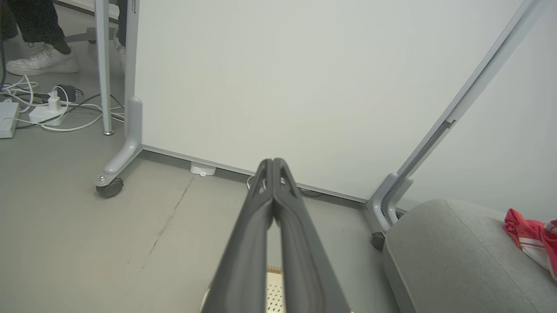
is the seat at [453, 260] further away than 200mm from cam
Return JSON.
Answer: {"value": true}
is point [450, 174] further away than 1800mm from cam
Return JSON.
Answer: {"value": false}
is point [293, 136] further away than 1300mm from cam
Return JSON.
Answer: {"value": false}
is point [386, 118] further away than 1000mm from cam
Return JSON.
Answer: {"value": false}
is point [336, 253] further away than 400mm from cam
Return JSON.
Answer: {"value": true}
